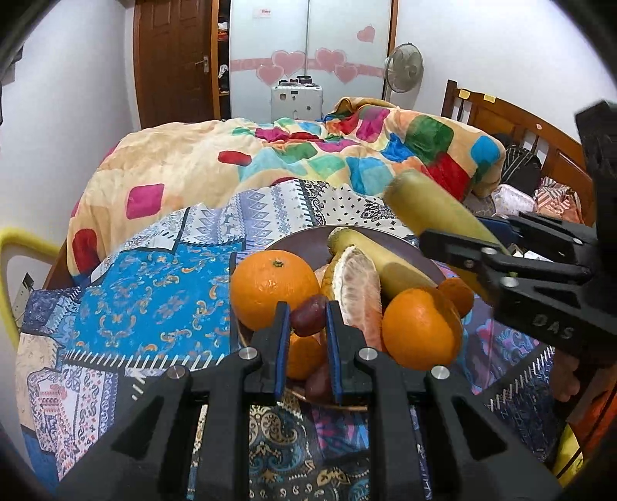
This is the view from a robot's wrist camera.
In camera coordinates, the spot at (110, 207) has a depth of 40cm.
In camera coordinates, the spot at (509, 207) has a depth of 66cm.
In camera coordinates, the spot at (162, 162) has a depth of 49cm.
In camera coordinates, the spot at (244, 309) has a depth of 15cm.
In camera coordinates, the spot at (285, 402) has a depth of 14cm.
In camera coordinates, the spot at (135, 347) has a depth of 16cm.
